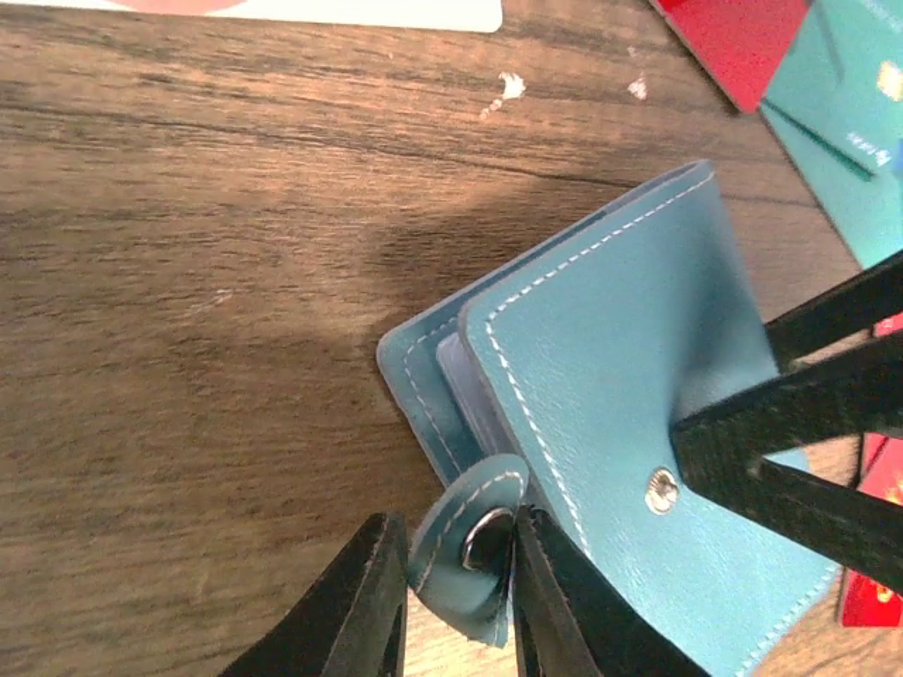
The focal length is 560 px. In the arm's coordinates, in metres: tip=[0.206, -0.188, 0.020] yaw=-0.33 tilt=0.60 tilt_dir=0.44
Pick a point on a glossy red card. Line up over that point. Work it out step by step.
Glossy red card: pixel (741, 38)
Spot straight below the gripper: (460, 544)
Offset right in the picture ~ 0.081 m
Offset up in the picture ~ 0.107 m
Picture right, in the arm's axes = (cos(yaw), sin(yaw)) = (cos(-0.33), sin(-0.33)) = (0.946, -0.324)
Picture up, in the arm's axes = (-sin(yaw), cos(yaw)) = (0.324, 0.946)
Move = offset right * picture right + offset up * picture up = 0.081 * (0.946, -0.324) + 0.107 * (0.324, 0.946) = (0.111, 0.075) m
Target = tip + move = (0.206, -0.188) + (0.111, 0.075) = (0.317, -0.113) m
Distance to move = sqrt(0.111**2 + 0.075**2) = 0.134 m
Lined up already (within 0.02 m)? 0.134 >= 0.02, so no
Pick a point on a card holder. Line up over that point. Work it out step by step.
Card holder: pixel (622, 325)
Spot straight below the gripper: (460, 544)
Offset right in the picture ~ 0.031 m
Offset up in the picture ~ 0.037 m
Picture right, in the arm's axes = (cos(yaw), sin(yaw)) = (cos(-0.33), sin(-0.33)) = (0.946, -0.324)
Picture up, in the arm's axes = (-sin(yaw), cos(yaw)) = (0.324, 0.946)
Move = offset right * picture right + offset up * picture up = 0.031 * (0.946, -0.324) + 0.037 * (0.324, 0.946) = (0.041, 0.025) m
Target = tip + move = (0.206, -0.188) + (0.041, 0.025) = (0.247, -0.163) m
Distance to move = sqrt(0.041**2 + 0.025**2) = 0.048 m
Lined up already (within 0.02 m)? 0.048 >= 0.02, so no
